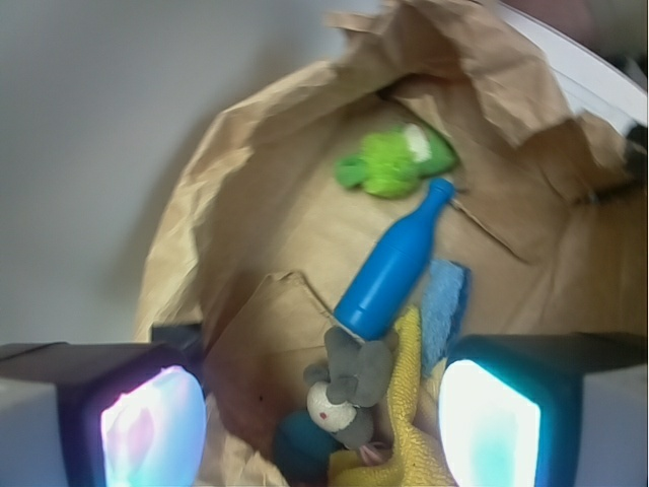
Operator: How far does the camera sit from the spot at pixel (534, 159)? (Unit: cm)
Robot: It's about 22.1 centimetres away.
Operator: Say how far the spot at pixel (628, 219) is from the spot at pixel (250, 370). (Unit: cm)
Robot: approx 24.2 centimetres
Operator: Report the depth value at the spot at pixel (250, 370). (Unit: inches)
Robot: It's 9.4 inches away.
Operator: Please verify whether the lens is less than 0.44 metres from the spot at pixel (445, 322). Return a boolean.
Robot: true
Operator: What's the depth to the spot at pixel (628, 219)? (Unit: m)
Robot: I'd say 0.152 metres.
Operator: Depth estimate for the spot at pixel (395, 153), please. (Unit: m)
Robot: Close to 0.212 metres.
